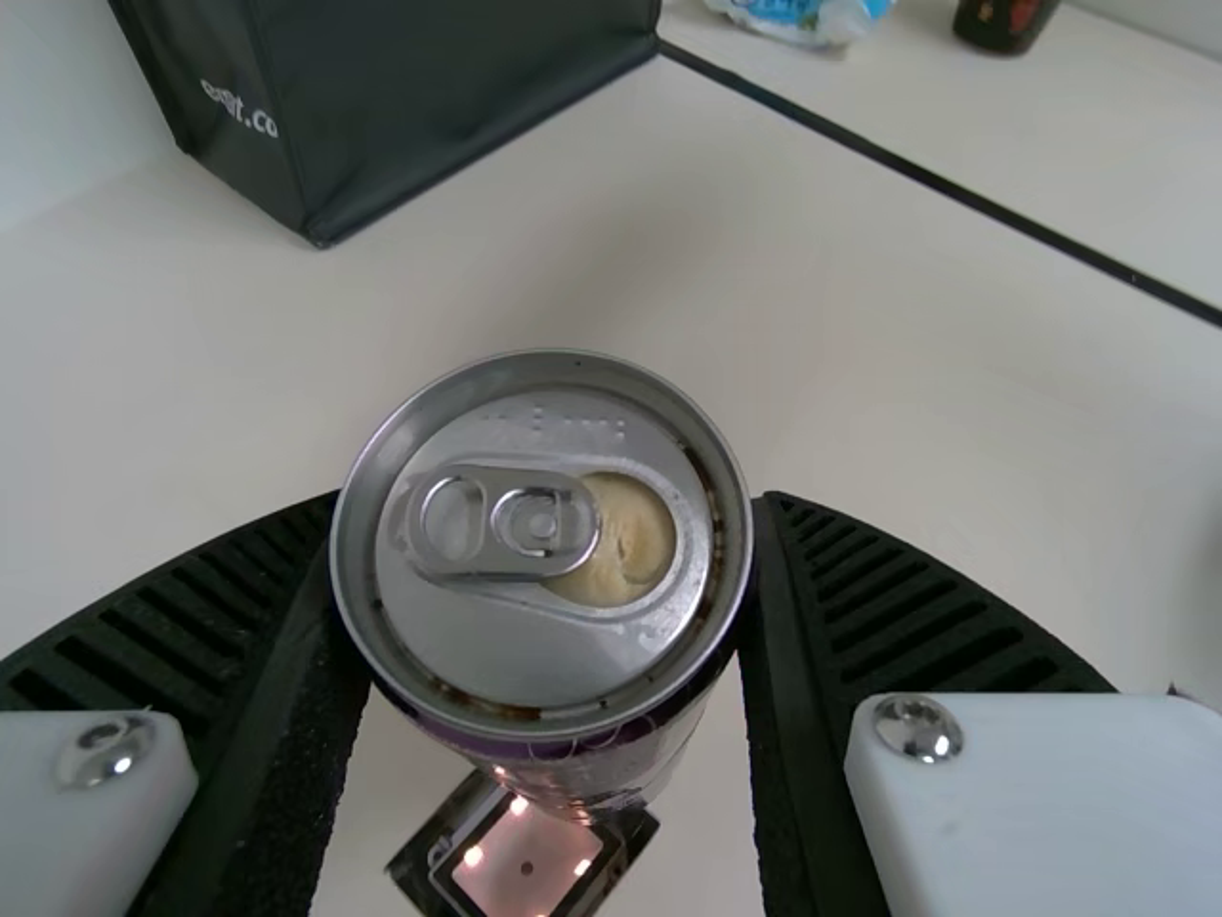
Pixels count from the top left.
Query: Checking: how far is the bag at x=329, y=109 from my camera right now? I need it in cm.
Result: roughly 35.2 cm
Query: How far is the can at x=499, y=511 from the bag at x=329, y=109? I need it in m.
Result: roughly 0.325 m
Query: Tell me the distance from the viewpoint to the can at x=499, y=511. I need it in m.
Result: roughly 0.101 m
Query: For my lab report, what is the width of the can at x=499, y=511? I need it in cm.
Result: roughly 6.0 cm
